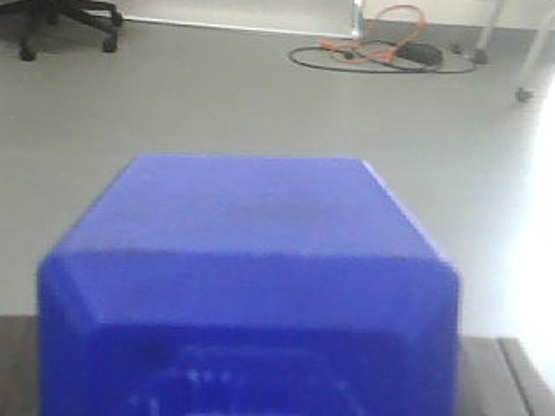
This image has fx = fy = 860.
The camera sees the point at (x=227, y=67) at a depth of 10.6 ft.
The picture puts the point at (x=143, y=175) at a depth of 0.4 ft.
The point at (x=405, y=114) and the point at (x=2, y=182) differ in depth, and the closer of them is the point at (x=2, y=182).
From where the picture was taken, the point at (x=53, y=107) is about 9.0 ft away.
